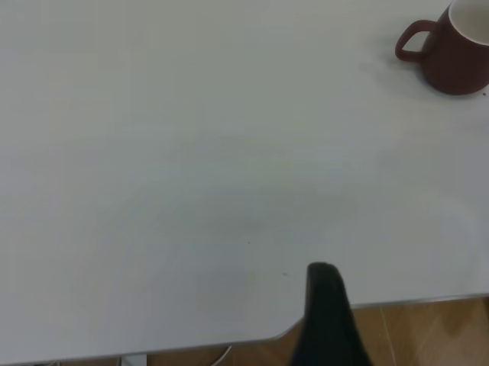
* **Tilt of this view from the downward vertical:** 26 deg
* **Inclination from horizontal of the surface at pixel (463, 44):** 85 deg
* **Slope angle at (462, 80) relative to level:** 89 deg
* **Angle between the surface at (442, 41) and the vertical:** 1 deg
